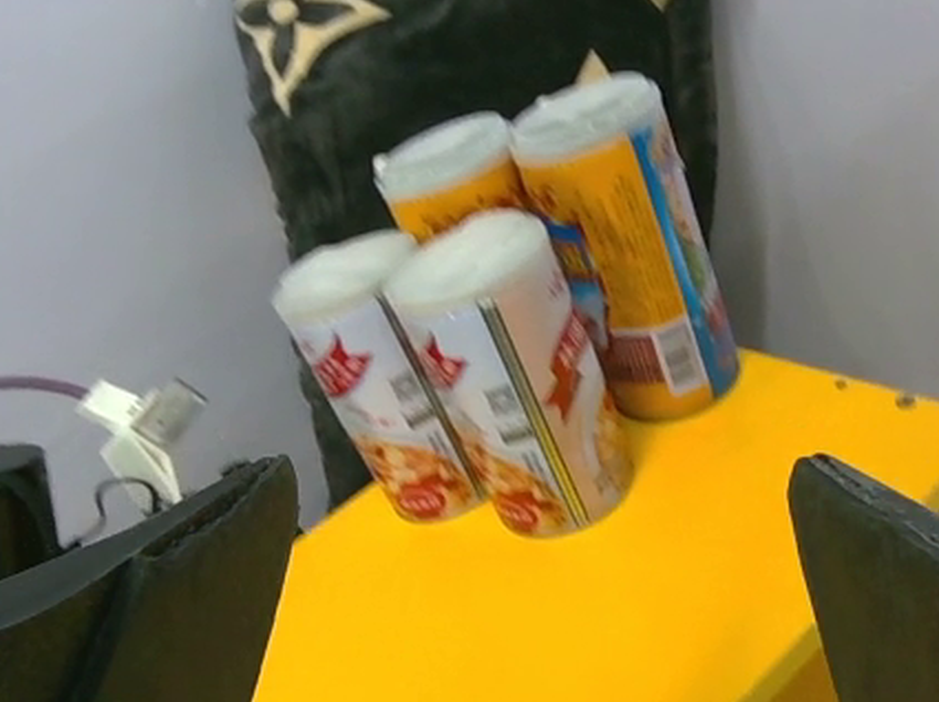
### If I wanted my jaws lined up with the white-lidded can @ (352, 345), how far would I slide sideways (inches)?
3.1 in left.

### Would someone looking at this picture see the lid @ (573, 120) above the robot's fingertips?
Yes.

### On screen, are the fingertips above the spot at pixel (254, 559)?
Yes.

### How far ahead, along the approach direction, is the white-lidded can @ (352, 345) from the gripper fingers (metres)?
0.151 m.

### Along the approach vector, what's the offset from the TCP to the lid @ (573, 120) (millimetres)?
219 mm.

